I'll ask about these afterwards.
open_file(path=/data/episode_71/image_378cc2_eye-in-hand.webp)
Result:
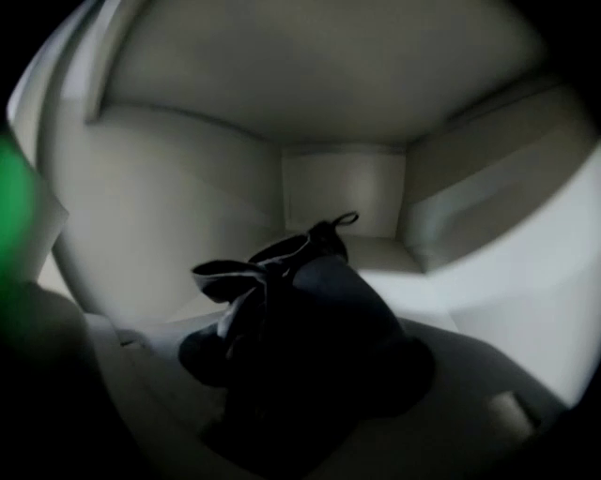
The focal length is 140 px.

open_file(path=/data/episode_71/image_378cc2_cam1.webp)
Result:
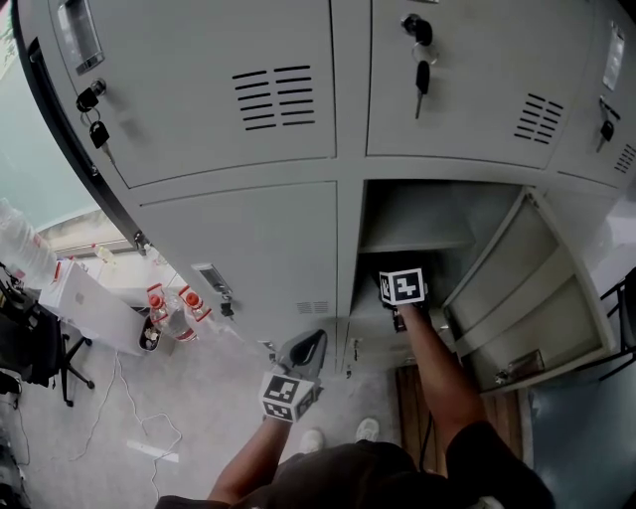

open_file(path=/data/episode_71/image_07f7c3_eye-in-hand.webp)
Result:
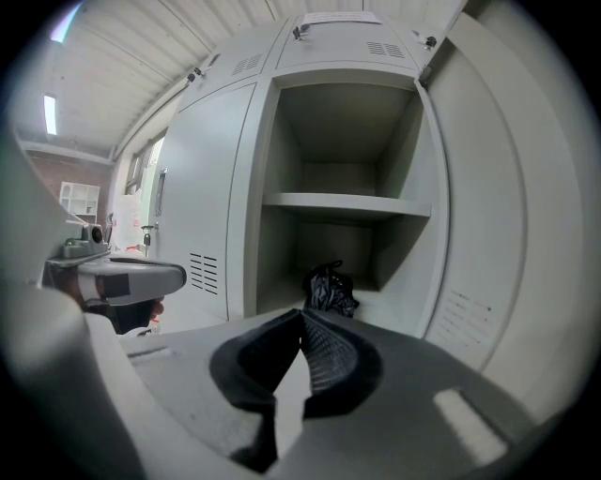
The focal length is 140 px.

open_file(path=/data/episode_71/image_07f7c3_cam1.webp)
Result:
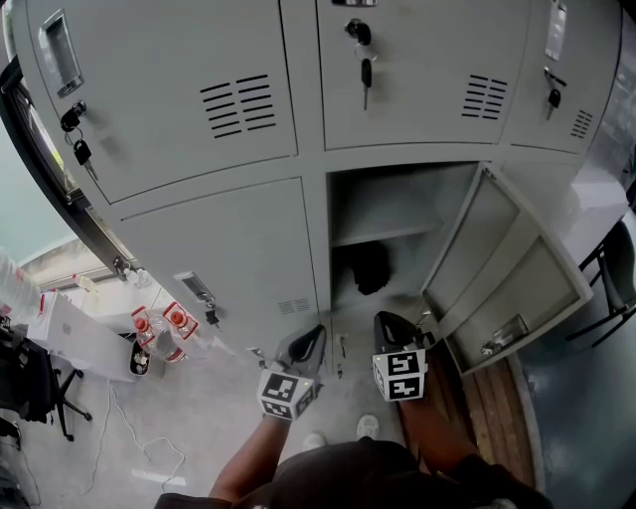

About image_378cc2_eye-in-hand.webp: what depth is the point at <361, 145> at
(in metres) 0.256 m.
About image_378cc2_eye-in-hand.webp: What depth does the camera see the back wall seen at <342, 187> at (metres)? 0.305 m.
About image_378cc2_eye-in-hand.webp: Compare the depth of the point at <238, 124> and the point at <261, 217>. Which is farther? The point at <261, 217>.
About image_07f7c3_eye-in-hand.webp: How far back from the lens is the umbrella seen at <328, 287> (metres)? 0.202 m.
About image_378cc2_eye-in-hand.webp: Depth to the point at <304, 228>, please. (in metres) 0.371 m.
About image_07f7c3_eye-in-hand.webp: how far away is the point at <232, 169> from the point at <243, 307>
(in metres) 0.203 m.
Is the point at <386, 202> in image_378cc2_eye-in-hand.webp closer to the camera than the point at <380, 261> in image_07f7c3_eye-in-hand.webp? Yes.
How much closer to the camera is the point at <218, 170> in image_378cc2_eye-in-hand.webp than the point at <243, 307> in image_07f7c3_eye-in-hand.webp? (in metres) 0.028 m.
